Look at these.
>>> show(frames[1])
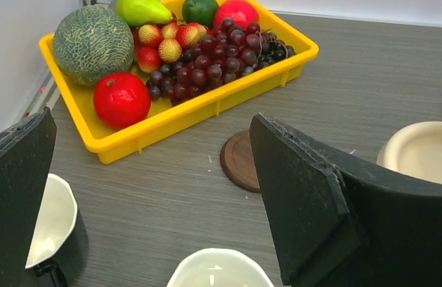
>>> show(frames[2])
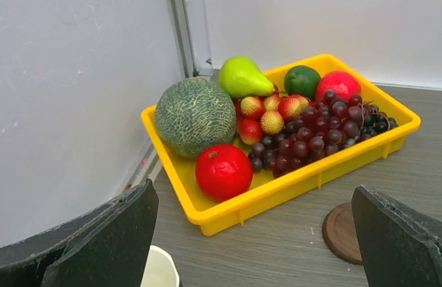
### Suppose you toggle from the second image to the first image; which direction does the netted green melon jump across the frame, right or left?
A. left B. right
A

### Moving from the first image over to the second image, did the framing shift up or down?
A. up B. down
A

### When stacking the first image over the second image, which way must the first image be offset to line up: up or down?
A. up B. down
B

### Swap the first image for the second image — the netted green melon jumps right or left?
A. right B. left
A

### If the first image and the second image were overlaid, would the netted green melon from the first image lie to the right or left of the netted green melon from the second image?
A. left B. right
A

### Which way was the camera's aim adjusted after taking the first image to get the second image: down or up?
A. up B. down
A

